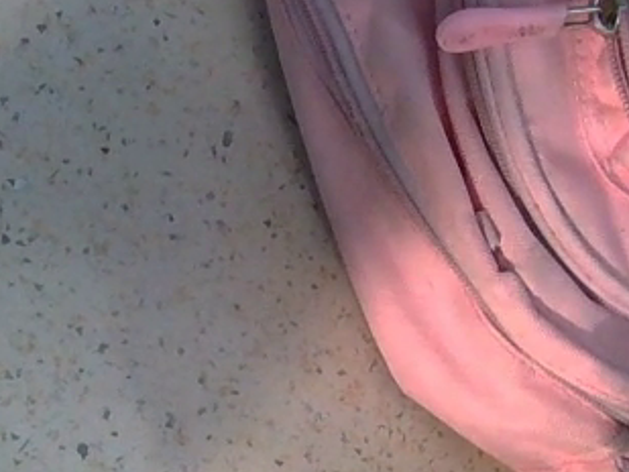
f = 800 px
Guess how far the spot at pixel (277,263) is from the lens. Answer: 25.5 cm
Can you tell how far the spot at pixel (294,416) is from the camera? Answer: 24.9 cm
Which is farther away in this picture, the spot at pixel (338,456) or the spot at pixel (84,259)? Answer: the spot at pixel (338,456)
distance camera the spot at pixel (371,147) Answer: 23.1 cm
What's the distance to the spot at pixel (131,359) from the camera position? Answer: 22.2 cm
